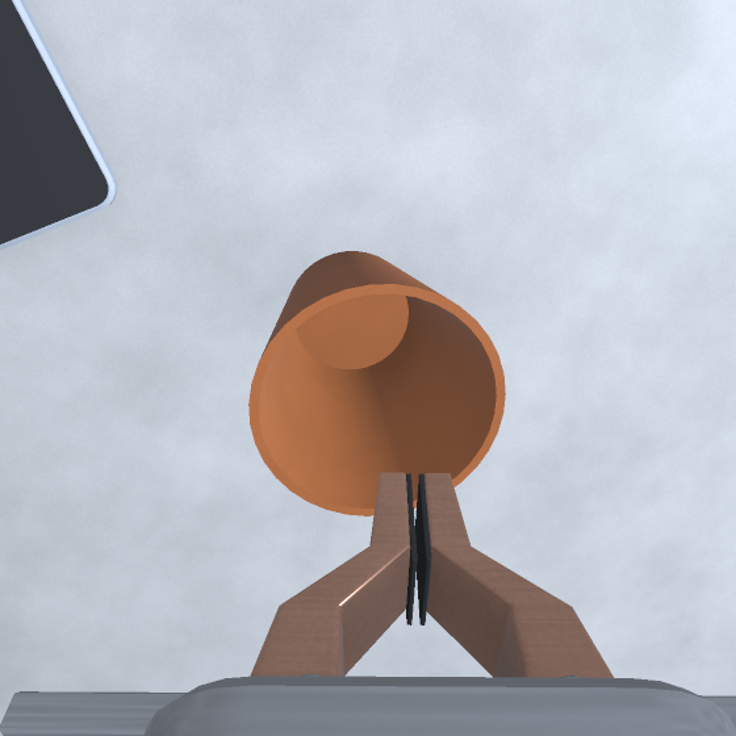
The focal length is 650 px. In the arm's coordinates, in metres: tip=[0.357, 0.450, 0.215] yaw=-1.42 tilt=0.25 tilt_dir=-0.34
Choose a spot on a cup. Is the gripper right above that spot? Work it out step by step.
Cup: at (372, 385)
Spot straight below the gripper: (346, 295)
Error right in the image ≈ 0.010 m
Error up in the image ≈ -0.036 m
Image right, in the arm's axes = (cos(yaw), sin(yaw)) = (cos(-1.42), sin(-1.42)) = (0.150, -0.989)
Image up, in the arm's axes = (-sin(yaw), cos(yaw)) = (0.989, 0.150)
Move = error right · image right + error up · image up = 0.010 · (0.150, -0.989) + (-0.036) · (0.989, 0.150) = (-0.034, -0.015) m
Goal = tip + move = (0.357, 0.450) + (-0.034, -0.015) = (0.323, 0.435) m
Distance to move = √((-0.034)² + (-0.015)²) = 0.037 m
Lined up (within 0.02 m)? 0.037 ≥ 0.02, so no
